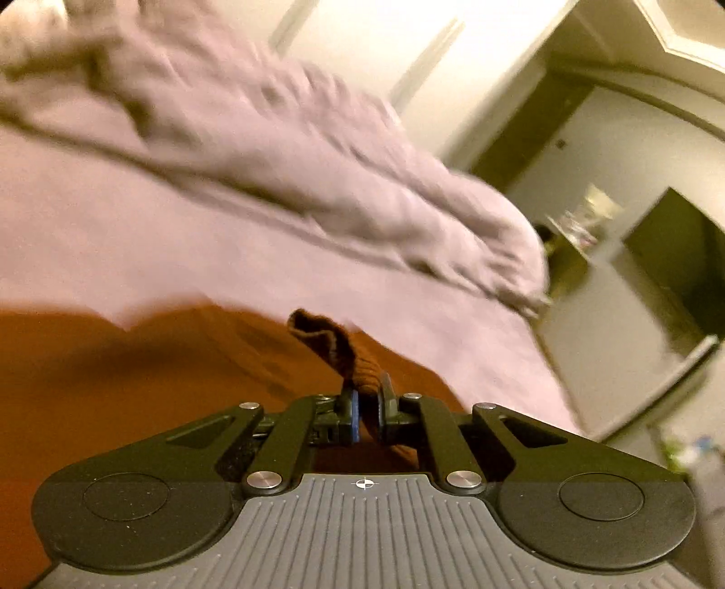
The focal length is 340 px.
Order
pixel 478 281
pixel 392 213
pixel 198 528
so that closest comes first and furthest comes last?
pixel 198 528 < pixel 392 213 < pixel 478 281

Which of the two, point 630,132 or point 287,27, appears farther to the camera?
point 630,132

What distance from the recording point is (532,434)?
0.08m

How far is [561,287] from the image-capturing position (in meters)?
2.22

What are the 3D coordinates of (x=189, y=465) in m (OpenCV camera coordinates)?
(-0.037, 0.036, 0.061)

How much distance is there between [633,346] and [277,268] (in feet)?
7.03

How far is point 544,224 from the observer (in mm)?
2457

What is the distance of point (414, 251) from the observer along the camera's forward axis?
62.3 centimetres

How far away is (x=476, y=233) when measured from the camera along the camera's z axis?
75.6 cm

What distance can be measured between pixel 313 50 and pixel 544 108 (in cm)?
282.8

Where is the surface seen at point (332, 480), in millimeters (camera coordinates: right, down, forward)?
(-6, 36, 62)

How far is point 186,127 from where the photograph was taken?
39.8 centimetres

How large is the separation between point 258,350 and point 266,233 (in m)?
0.22

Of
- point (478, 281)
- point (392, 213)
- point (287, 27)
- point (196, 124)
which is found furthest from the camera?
point (287, 27)

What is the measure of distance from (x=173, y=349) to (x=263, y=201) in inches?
12.50

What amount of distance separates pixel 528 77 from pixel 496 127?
82.8 centimetres

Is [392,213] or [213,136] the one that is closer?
[213,136]

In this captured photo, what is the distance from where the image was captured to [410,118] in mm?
1973

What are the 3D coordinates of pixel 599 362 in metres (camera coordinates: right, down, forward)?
(1.529, 0.405, 1.778)

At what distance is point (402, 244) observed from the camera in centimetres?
61.1

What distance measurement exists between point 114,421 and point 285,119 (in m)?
0.60

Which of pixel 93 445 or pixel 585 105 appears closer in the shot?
pixel 93 445

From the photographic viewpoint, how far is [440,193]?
2.292ft
